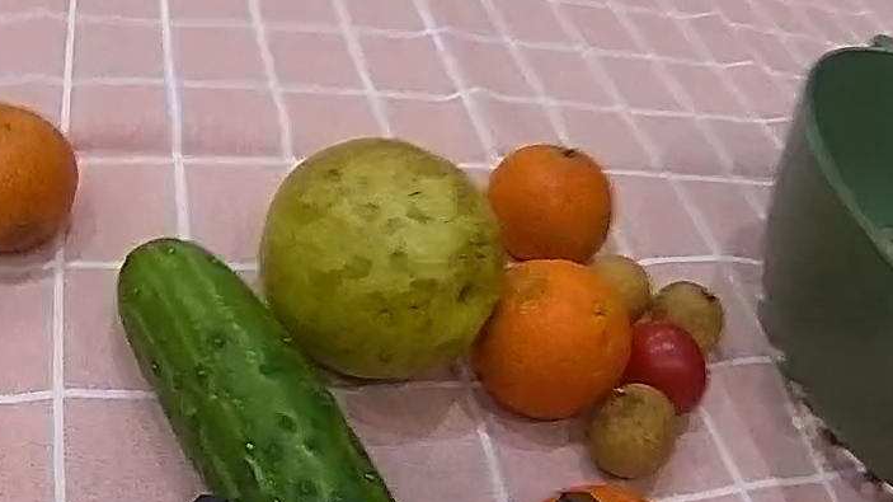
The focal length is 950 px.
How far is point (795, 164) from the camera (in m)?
0.28
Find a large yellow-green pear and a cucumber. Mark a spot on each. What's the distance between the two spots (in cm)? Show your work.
Large yellow-green pear: at (380, 258), depth ≈ 22.9 cm
Cucumber: at (291, 488), depth ≈ 20.1 cm
Gap across the image ≈ 5.4 cm
Depth gap = 22.9 - 20.1 = 2.8 cm
Distance = √(gap across the image² + depth gap²) = √(5.4² + 2.8²) = 6.1 cm
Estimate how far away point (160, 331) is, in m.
0.23
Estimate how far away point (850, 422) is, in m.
0.27
